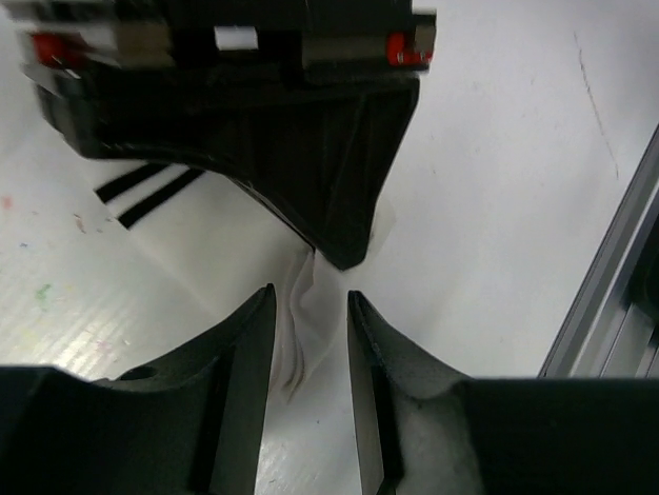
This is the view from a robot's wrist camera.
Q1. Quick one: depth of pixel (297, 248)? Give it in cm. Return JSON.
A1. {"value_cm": 19.3}

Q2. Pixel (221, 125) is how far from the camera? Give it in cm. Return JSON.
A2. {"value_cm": 10.1}

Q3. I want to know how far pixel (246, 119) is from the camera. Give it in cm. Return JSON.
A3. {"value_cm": 10.6}

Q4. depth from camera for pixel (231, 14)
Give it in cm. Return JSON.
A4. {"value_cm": 7.8}

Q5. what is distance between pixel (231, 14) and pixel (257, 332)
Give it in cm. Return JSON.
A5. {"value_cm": 7.6}

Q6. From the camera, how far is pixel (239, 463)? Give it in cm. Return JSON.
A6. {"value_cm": 9.3}

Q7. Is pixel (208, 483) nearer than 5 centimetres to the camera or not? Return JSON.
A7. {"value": false}

